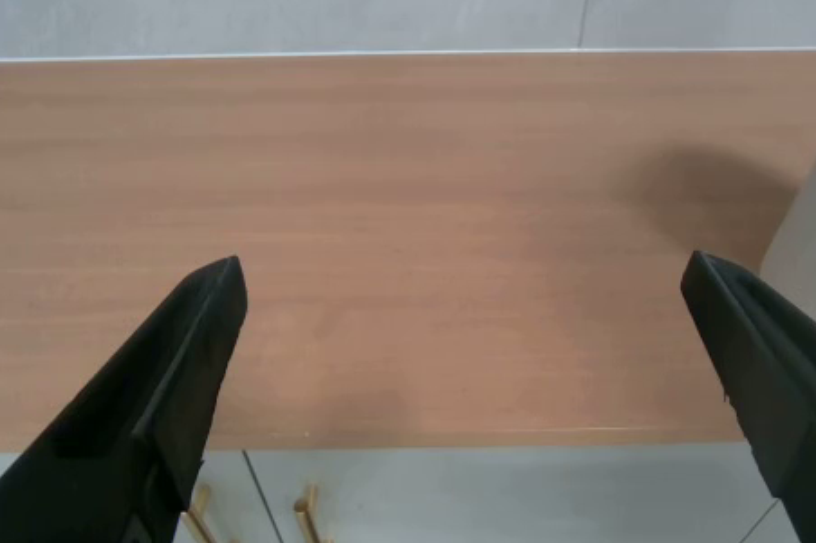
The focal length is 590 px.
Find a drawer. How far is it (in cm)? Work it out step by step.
Location: (537, 522)
Opposite edges: (278, 527), (756, 520)
Apparent size = sqrt((756 - 278)^2 + (527 - 520)^2) = 478 px
Real size: about 40.8 cm
Distance = focal length * real size / apparent size = 590 * 40.8 / 478 = 50.4 cm
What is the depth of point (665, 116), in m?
0.680
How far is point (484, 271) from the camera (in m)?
0.472
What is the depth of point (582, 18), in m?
0.784
